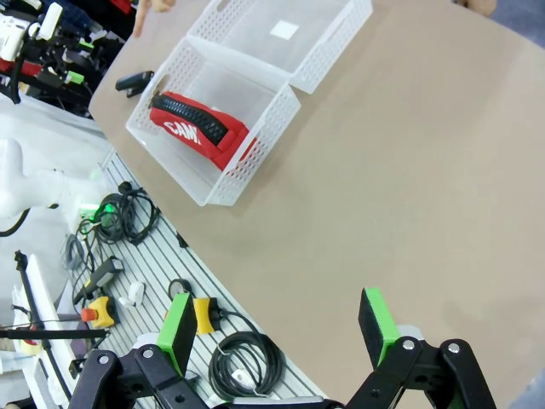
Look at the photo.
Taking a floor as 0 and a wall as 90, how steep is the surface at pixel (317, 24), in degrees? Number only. 1
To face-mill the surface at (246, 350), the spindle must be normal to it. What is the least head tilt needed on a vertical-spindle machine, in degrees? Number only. 2
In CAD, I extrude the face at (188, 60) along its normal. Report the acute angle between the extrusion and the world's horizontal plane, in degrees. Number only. 6
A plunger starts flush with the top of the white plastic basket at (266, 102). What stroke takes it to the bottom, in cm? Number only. 7
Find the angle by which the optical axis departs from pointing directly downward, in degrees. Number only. 30
